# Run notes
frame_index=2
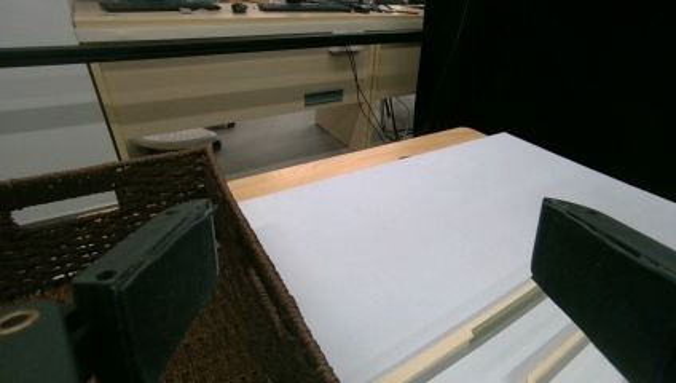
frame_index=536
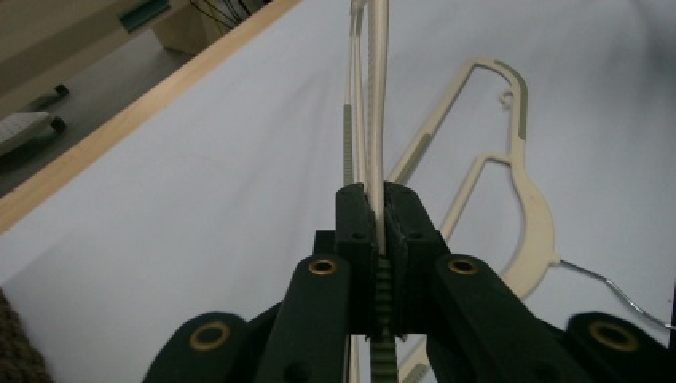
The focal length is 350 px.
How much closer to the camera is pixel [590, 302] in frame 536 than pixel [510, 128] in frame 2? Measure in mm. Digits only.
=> 1166
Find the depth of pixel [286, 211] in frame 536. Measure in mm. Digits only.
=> 291
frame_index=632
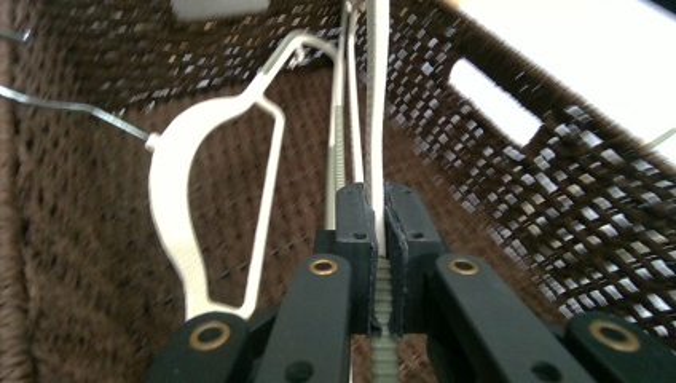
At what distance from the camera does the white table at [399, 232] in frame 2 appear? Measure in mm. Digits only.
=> 442
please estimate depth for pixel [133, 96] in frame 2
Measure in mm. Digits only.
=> 1272
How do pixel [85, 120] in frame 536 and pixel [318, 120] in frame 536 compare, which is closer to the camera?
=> pixel [318, 120] in frame 536
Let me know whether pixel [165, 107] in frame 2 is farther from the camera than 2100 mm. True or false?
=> false
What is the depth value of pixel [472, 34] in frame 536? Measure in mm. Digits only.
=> 409
